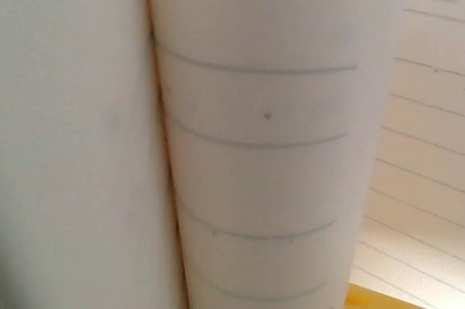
the notebook lateral position vs fingertips (inches): right by 0.1
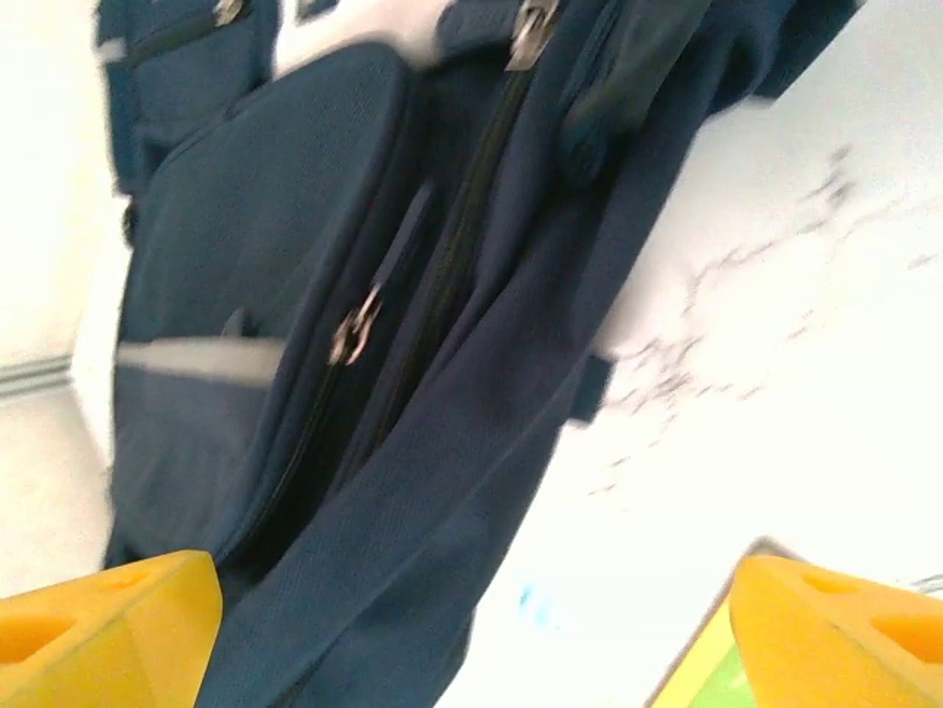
the zipper at (201, 25) lateral position vs fingertips (inches): left by 4.5
